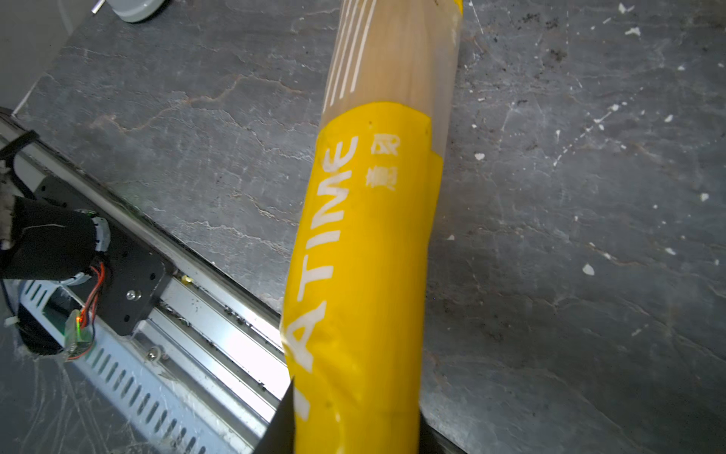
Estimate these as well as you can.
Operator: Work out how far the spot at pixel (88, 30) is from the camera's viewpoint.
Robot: Estimated at 34.2 centimeters.
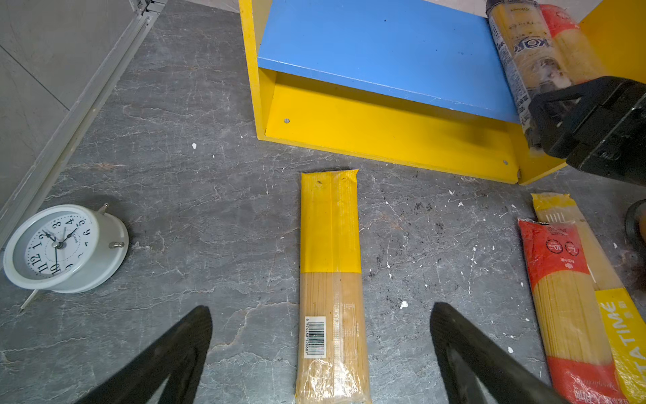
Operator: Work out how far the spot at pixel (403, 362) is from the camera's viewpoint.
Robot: Estimated at 28.1 centimeters.
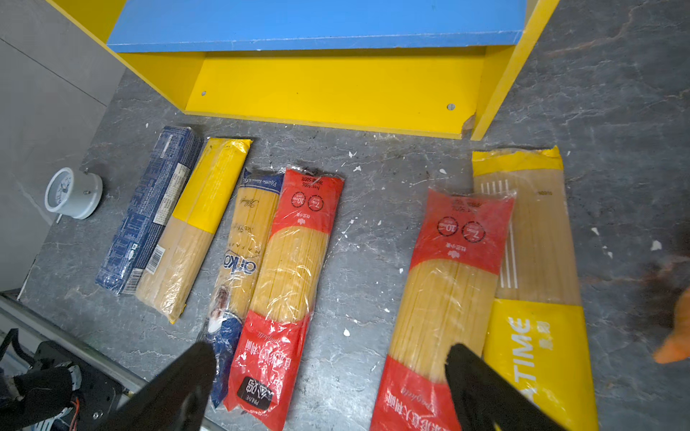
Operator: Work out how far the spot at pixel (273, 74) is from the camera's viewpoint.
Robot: Estimated at 41.5 centimeters.
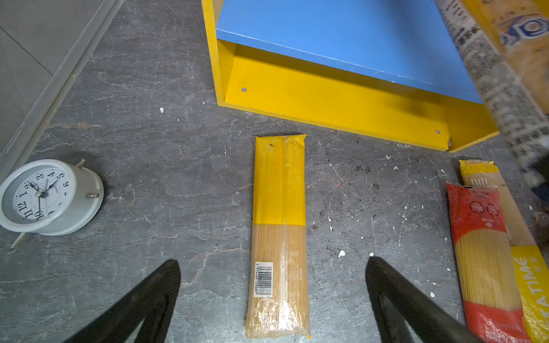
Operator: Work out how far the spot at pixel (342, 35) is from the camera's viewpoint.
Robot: Estimated at 26.7 centimeters.
